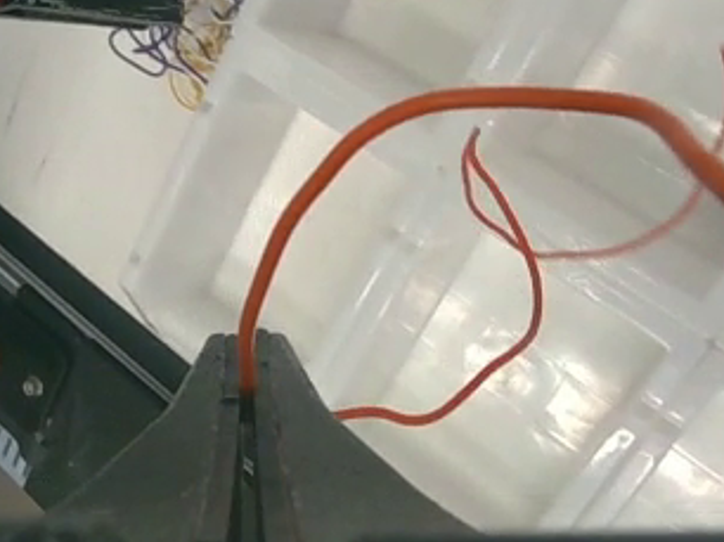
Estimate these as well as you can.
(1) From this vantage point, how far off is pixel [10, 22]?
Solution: approximately 22.8 inches
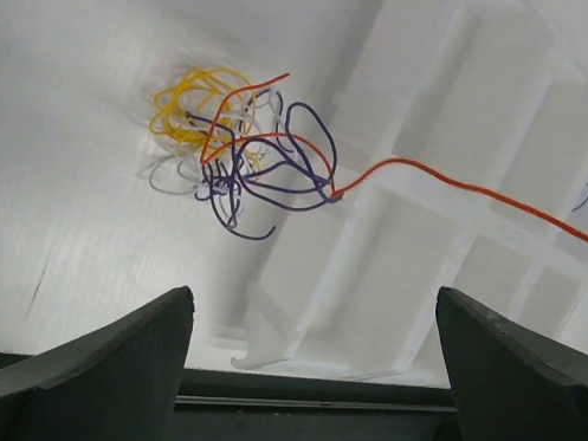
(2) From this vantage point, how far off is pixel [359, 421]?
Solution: approximately 19.4 inches
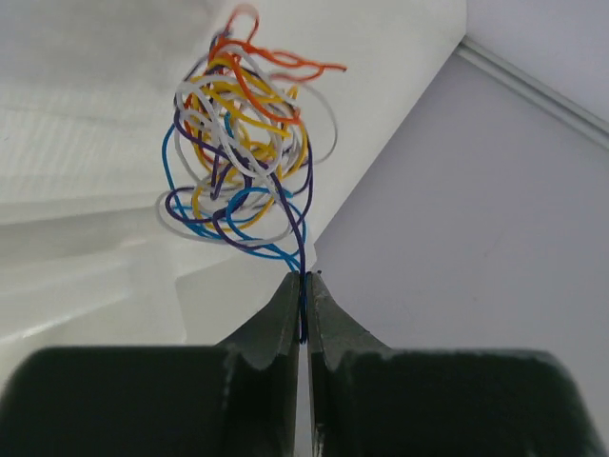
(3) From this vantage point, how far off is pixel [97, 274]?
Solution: approximately 7.7 inches
